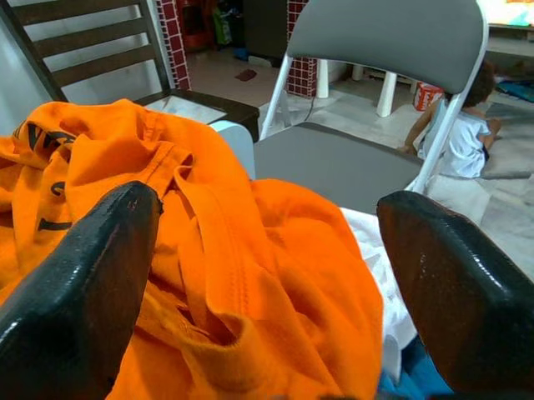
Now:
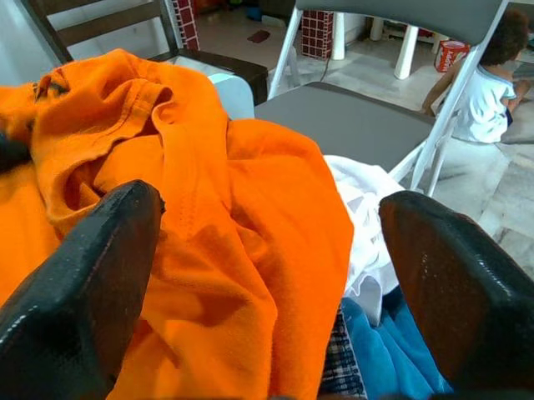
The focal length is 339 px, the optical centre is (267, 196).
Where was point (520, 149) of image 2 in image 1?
[499, 184]
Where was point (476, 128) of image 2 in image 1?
[456, 164]
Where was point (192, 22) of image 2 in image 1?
[184, 63]
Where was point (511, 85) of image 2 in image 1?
[485, 123]
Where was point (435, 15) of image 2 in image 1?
[418, 65]
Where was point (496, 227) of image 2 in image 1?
hidden
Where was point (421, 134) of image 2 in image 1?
[410, 174]
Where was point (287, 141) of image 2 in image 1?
[307, 203]
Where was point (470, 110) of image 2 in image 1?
[449, 146]
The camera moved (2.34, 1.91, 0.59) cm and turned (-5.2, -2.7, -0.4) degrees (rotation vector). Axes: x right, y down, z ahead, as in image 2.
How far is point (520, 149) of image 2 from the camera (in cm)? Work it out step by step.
Same point in image 1: (499, 184)
Lens distortion: small
Corrected for the turn = (499, 184) rotated by (5.2, 2.7, 0.4) degrees = (525, 154)
Shift in x = 525 - 520 = 5 px, too small to triangulate
Depth ≈ 126.9 cm
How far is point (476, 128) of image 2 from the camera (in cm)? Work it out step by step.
Same point in image 1: (456, 164)
Lens distortion: small
Corrected for the turn = (456, 164) rotated by (5.2, 2.7, 0.4) degrees = (481, 133)
Shift in x = 481 - 476 = 5 px, too small to triangulate
Depth ≈ 126.3 cm
